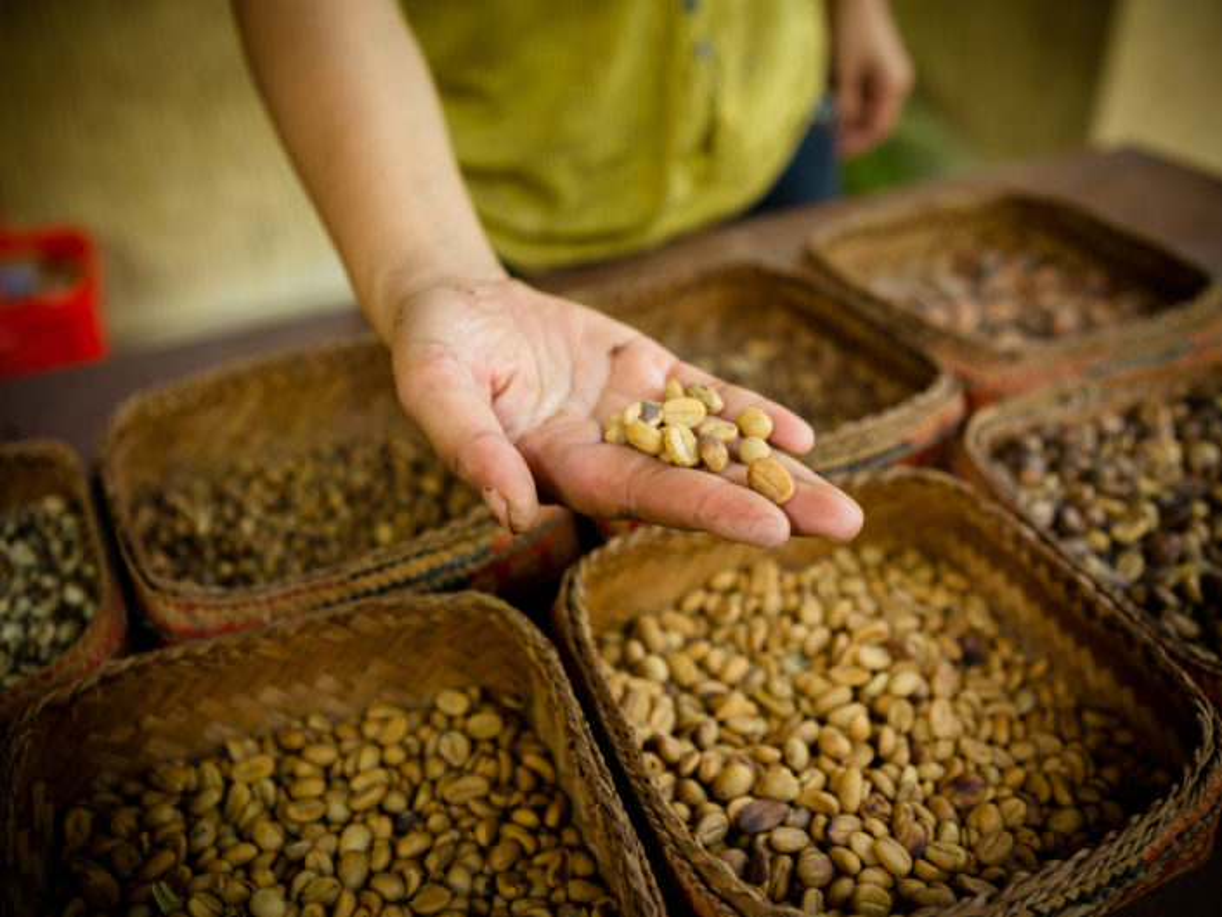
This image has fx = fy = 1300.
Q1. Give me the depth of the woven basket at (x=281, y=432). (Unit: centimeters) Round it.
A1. 60

